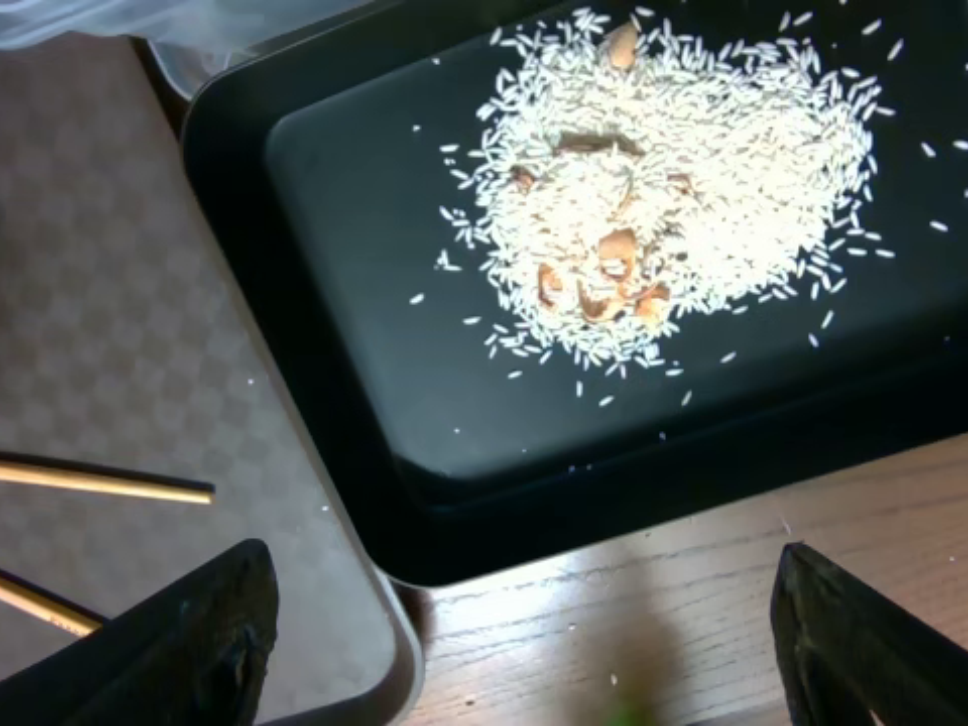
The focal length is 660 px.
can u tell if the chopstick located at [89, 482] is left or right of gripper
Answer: Left
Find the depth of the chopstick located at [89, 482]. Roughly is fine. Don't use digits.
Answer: Eleven inches
